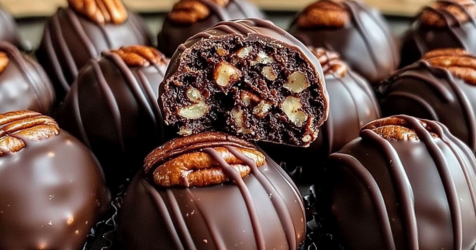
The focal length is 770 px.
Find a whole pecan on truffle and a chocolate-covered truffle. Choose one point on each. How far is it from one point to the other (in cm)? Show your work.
Whole pecan on truffle: at (199, 161), depth ≈ 15.0 cm
Chocolate-covered truffle: at (245, 85), depth ≈ 16.2 cm
Difference in the image plane ≈ 1.8 cm
Depth difference = 16.2 - 15.0 = 1.2 cm
Total distance = sqrt(difference in the image plane^2 + depth difference^2) = sqrt(1.8^2 + 1.2^2) = 2.2 cm
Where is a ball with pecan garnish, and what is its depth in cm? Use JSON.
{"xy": [117, 109], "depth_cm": 17.7}
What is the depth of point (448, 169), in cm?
15.3
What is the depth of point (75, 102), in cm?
18.3
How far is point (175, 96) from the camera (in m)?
0.160
